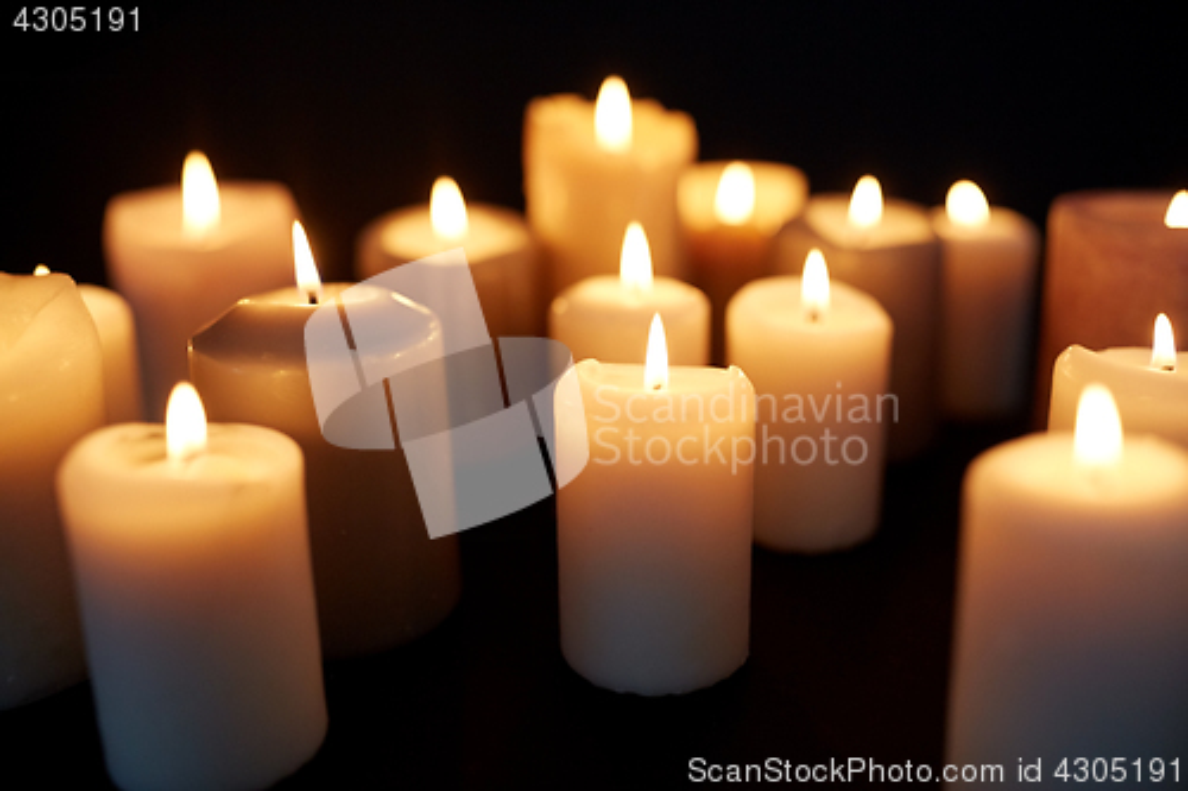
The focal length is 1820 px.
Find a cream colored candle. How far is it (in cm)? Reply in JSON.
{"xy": [338, 481], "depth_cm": 59.2}
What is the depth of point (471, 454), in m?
0.69
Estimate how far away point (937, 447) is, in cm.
74.1
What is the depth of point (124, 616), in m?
0.54
